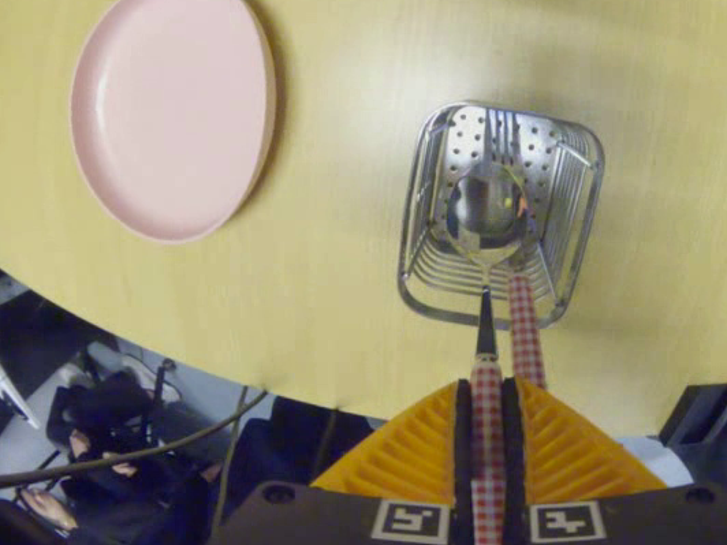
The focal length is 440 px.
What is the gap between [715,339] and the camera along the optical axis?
25.7 centimetres

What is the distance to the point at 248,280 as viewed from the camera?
33.7 cm

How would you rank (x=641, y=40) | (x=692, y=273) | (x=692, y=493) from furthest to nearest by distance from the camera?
1. (x=692, y=273)
2. (x=641, y=40)
3. (x=692, y=493)

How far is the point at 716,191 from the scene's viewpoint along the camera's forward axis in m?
0.21

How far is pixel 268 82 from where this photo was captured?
24.4 cm

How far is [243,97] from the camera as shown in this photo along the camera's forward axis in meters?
0.27

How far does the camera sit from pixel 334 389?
365 millimetres

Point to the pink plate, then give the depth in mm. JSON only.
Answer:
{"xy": [171, 105], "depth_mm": 289}

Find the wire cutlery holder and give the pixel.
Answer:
(575, 221)

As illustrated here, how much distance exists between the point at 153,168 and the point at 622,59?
0.35m

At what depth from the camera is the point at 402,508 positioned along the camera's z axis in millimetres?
75

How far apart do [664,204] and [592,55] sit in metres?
0.12

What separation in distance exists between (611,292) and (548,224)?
0.245 feet

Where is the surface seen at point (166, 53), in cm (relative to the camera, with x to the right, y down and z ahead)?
(-16.7, -17.1, 27.2)

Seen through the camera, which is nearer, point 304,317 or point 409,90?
point 409,90

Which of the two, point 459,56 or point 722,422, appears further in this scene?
point 722,422

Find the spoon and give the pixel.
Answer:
[487,217]

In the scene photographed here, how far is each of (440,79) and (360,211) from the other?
10.8cm

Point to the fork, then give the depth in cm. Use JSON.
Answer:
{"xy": [525, 338], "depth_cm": 15.8}

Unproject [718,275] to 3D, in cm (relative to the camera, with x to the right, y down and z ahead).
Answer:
(24.3, 1.4, 23.7)

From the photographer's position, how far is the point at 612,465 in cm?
8.3
